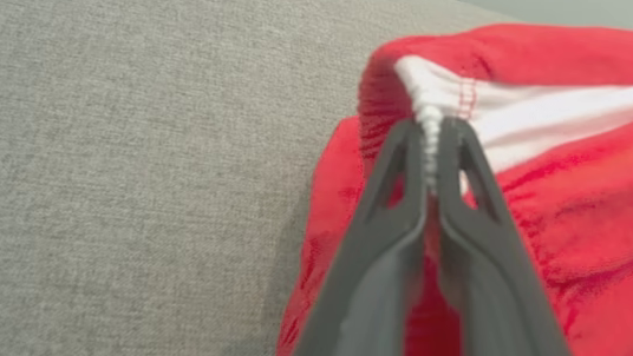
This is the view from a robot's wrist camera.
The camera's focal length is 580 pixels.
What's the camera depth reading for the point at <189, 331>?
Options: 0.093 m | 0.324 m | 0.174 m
0.174 m
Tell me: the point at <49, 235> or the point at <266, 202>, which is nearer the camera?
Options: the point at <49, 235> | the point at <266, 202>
the point at <49, 235>
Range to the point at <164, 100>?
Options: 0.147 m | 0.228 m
0.228 m
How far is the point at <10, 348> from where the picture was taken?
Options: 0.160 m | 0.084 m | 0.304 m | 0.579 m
0.160 m
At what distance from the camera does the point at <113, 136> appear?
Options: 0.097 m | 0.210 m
0.210 m
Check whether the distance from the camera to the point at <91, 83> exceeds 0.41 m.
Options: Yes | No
No
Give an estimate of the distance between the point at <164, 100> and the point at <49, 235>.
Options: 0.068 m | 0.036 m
0.068 m
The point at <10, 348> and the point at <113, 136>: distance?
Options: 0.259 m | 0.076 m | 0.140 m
0.076 m
